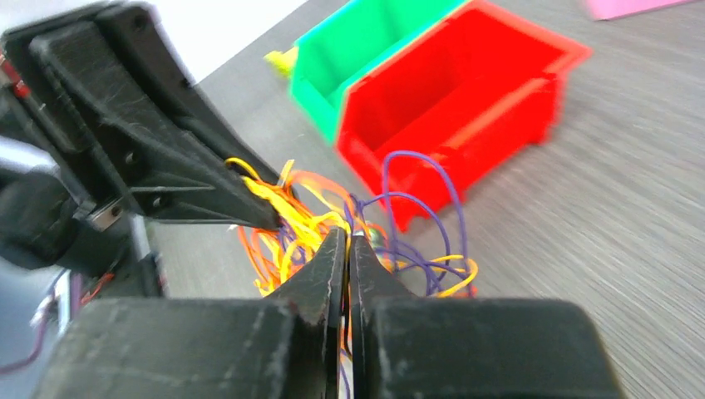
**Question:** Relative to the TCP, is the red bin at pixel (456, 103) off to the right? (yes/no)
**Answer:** Yes.

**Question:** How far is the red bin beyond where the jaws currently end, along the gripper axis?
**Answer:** 0.225 m.

